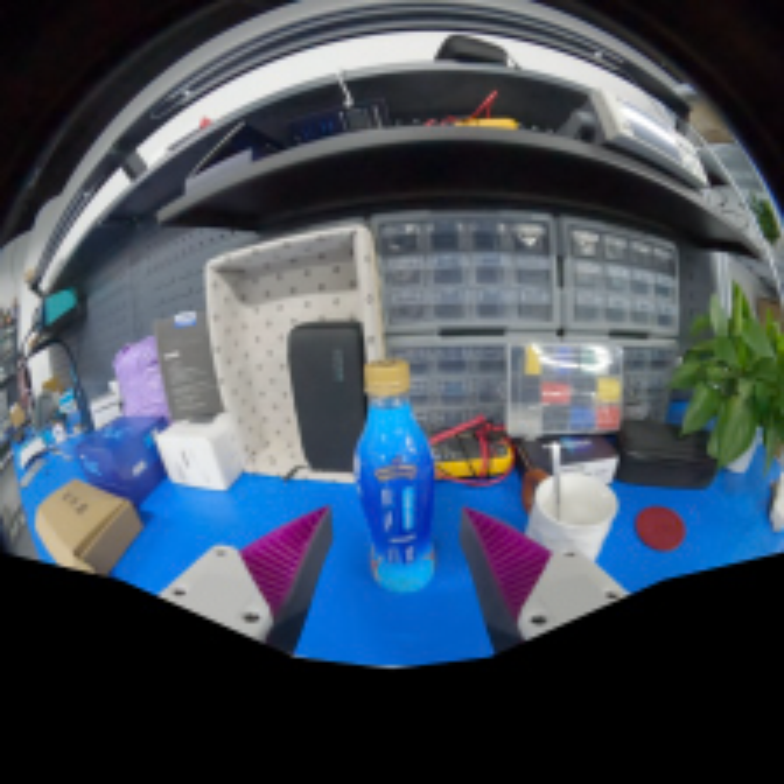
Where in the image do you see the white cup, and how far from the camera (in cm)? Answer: column 572, row 509, 23.1 centimetres
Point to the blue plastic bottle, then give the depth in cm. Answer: column 400, row 488, 20.7 centimetres
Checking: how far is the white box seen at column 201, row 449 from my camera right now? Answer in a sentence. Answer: The z-distance from the camera to the white box seen at column 201, row 449 is 41.4 centimetres.
